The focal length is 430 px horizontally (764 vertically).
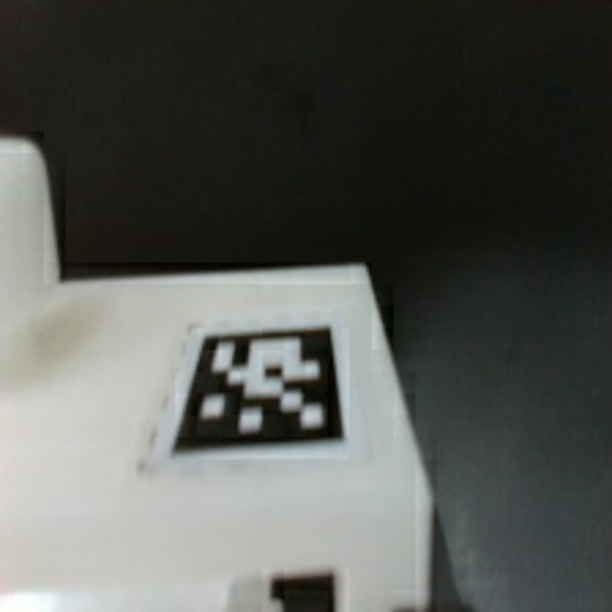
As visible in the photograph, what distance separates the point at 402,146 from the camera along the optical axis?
91mm

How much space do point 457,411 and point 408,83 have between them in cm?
4.3

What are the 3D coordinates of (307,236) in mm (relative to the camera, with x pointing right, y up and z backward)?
(-1, 8, -94)

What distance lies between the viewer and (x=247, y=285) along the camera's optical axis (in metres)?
0.094

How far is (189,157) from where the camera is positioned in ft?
0.300

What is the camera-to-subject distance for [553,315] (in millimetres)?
96

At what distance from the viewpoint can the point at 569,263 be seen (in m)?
0.094

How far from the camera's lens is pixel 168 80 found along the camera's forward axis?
89 mm

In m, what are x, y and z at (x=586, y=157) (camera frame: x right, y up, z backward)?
(0.058, 0.017, -0.091)

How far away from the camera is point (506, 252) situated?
0.309 ft

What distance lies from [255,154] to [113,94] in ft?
0.098

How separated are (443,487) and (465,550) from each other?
0.037ft

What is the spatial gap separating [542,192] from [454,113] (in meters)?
0.021

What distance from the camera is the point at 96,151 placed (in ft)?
0.300

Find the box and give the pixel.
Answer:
(260, 389)
